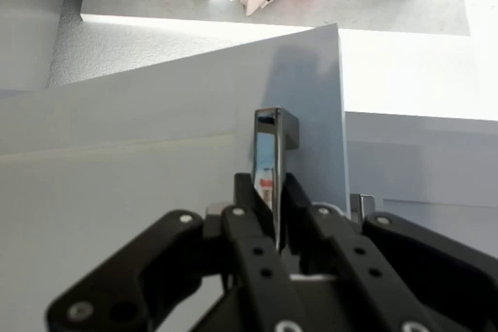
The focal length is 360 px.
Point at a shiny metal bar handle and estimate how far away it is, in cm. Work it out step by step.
Position in the image: (277, 126)
Edge pixels: (272, 222), (277, 107)
Size in the image = sqrt((277 - 272)**2 + (222 - 107)**2) = 115 px
True size ~ 5.0 cm
Depth = focal length * true size / size in the image = 360 * 5.0 / 115 = 15.7 cm
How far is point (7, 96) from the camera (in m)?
0.40
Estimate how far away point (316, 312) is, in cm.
8.4
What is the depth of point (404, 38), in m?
0.77
